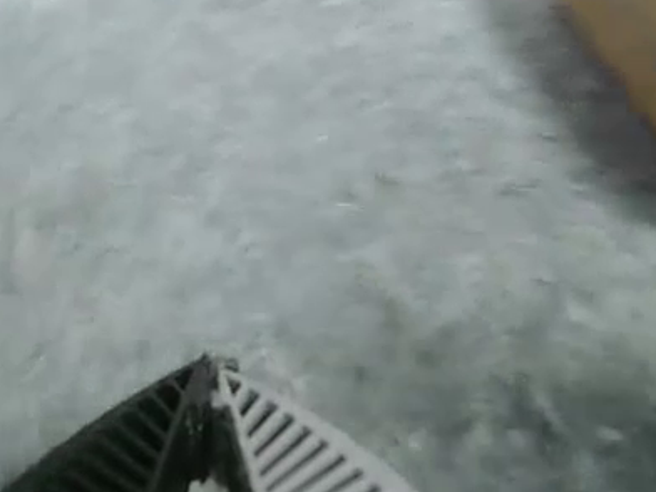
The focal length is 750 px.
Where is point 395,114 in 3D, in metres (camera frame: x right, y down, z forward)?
(0.026, -0.050, 0.294)

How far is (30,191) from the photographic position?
0.290m

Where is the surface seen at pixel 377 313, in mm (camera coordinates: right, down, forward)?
(15, 21, 235)

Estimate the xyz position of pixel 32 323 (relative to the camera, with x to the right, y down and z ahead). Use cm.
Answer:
(-10.0, 2.6, 24.8)

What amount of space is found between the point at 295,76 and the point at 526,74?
90 millimetres

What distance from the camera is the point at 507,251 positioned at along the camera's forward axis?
245 millimetres

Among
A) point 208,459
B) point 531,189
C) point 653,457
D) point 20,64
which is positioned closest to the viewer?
point 208,459

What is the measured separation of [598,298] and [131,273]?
149 mm

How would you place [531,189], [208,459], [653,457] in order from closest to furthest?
[208,459], [653,457], [531,189]

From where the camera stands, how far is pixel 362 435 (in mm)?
209

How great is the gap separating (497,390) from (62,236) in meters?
0.162

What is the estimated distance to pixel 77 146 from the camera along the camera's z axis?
0.998 ft

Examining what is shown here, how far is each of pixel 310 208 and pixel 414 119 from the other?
57mm

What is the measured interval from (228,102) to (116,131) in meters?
0.048

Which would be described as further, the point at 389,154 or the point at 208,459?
the point at 389,154

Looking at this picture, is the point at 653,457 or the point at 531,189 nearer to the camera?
the point at 653,457

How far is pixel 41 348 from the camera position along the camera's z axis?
0.790 ft

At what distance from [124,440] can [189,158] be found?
197mm

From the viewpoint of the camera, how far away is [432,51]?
317 millimetres

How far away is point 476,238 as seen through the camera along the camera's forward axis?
0.821 feet

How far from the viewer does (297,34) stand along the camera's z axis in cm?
33.6

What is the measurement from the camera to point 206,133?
0.300m

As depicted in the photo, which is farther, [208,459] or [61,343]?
[61,343]
